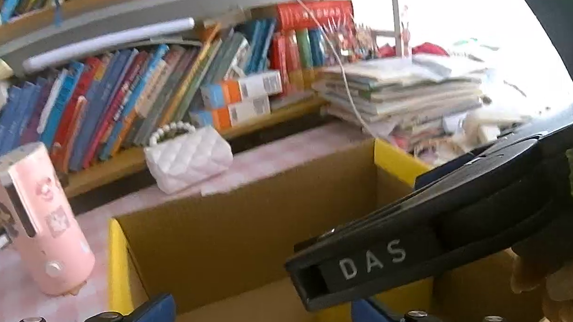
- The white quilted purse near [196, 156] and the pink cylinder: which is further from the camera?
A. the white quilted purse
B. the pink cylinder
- A
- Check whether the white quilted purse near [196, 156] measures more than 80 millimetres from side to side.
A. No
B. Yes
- B
